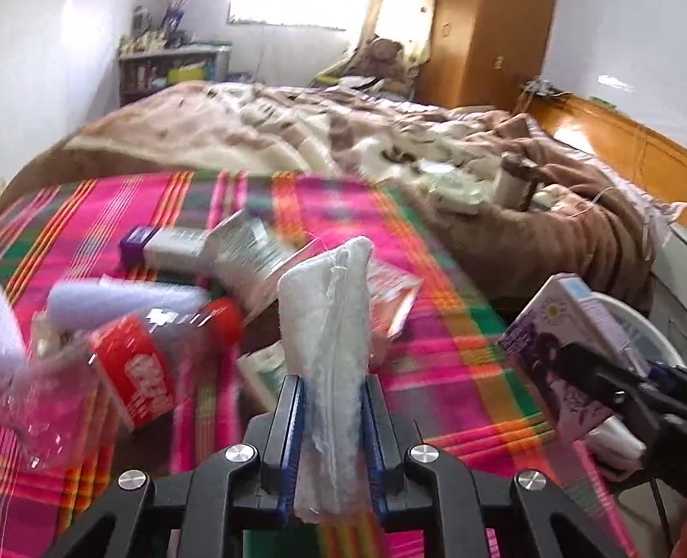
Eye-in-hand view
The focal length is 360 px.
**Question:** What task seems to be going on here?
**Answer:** Picking up and sorting clutter

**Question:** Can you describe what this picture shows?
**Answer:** A gripper holds a folded white cloth above a bright plaid tablecloth scattered with a bottle, boxes and packaging, with an unmade bed behind.

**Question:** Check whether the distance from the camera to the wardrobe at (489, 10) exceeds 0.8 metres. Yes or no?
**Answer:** Yes.

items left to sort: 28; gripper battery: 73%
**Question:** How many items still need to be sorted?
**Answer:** There are 28 items left to sort.

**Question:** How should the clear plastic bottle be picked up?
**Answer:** Grip it gently around the middle so the thin plastic doesn't get crushed.

